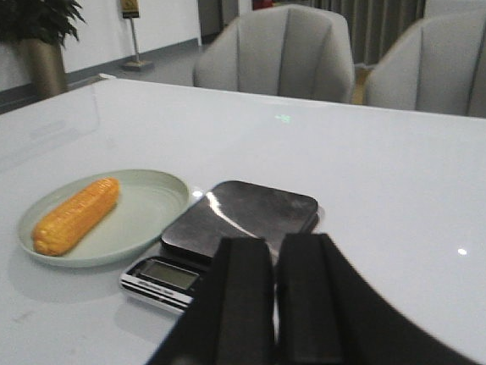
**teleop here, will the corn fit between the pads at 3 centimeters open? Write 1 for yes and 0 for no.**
0

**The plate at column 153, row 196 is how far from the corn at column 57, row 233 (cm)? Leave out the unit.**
13.9

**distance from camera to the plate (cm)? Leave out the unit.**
56.6

